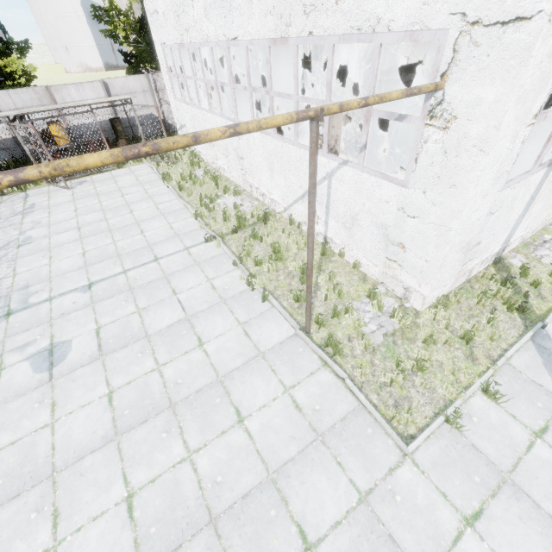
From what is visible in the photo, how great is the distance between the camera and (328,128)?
6.99 metres

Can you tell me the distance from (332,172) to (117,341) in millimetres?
6883

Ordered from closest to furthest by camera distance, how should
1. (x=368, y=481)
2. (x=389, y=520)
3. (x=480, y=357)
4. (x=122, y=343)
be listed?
1. (x=389, y=520)
2. (x=368, y=481)
3. (x=480, y=357)
4. (x=122, y=343)

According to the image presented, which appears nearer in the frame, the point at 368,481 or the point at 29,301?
the point at 368,481

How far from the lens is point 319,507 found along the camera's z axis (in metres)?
4.07

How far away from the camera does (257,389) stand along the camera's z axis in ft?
18.0

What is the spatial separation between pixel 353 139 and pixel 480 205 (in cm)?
340

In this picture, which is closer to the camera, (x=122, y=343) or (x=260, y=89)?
(x=122, y=343)

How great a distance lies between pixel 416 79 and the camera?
37.1 ft

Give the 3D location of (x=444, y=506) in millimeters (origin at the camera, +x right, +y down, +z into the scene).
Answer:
(2446, 3347, 4004)

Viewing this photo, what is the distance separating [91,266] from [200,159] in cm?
856

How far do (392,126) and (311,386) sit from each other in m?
11.8

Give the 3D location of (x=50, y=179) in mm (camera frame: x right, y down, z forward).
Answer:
(-11364, -4845, 13906)

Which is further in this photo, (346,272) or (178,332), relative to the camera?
(346,272)

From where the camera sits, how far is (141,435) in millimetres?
4969

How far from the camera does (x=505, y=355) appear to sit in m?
5.58

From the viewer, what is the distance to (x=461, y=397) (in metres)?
4.95

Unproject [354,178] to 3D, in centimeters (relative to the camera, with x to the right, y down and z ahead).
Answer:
(194, -241, 685)

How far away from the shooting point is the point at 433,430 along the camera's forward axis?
15.6ft

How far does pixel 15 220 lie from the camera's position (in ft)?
38.1

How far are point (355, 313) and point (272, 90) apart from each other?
701 cm

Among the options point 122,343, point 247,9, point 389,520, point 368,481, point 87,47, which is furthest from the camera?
point 87,47

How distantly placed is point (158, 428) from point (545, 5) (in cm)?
820
